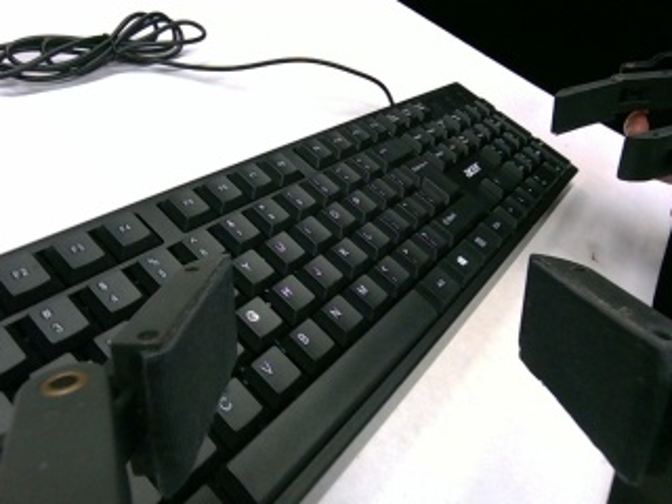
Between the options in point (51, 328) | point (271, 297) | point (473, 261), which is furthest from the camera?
point (473, 261)

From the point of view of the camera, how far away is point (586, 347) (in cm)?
7.9

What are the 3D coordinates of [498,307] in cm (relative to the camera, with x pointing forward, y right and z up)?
(24.6, 8.9, -3.0)

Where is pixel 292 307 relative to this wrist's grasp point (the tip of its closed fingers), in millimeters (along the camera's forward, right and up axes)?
(64, -28, -14)

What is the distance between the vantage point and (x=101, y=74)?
0.276 meters

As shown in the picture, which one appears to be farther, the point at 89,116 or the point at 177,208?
the point at 89,116

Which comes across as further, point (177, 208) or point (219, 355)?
point (177, 208)

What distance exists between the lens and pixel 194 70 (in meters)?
0.309

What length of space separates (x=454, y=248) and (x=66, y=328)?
0.578 feet

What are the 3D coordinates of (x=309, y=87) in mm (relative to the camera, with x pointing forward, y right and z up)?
(344, -20, 124)

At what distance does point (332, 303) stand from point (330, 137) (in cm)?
11.8

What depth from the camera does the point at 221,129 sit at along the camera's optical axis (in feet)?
0.907

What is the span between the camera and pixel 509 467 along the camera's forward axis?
18.3 cm

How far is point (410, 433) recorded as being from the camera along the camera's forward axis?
18.1 centimetres

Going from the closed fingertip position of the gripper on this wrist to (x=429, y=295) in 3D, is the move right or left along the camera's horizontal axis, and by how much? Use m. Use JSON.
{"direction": "right", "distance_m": 0.032}

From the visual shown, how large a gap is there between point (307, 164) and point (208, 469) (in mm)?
158

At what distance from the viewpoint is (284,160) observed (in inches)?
9.28

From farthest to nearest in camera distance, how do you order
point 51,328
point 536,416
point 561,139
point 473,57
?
point 473,57 > point 561,139 > point 536,416 > point 51,328

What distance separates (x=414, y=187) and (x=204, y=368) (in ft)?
0.668

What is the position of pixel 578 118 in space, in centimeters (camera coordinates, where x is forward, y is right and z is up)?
(27.0, 14.5, 8.0)

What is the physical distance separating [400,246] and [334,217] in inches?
1.37

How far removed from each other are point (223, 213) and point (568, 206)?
0.269 meters

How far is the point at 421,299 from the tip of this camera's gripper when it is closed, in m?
0.097

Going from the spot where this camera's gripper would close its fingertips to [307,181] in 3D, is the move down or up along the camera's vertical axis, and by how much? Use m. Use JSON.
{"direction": "up", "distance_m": 0.043}

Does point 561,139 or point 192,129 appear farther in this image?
point 561,139

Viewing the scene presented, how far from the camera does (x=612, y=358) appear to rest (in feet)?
0.242

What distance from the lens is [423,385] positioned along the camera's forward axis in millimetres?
198
